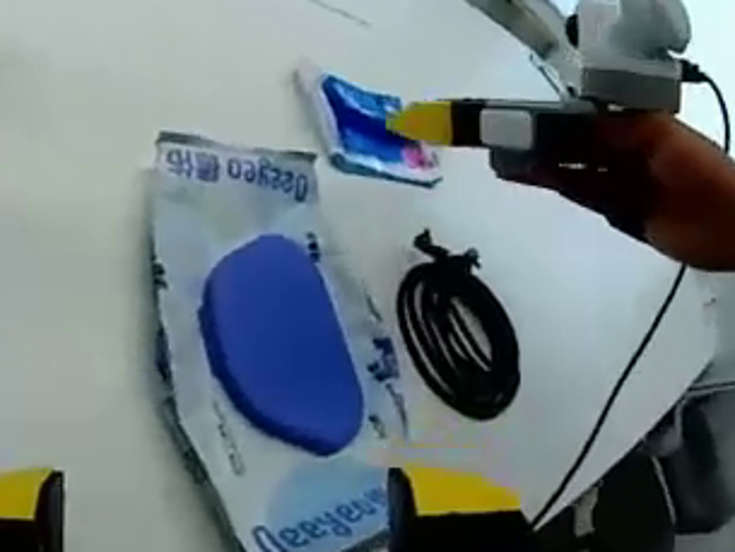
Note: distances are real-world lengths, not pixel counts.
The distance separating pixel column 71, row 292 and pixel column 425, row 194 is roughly 298 mm.
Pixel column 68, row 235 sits 187 mm from the camera.
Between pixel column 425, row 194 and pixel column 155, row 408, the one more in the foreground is pixel column 155, row 408.
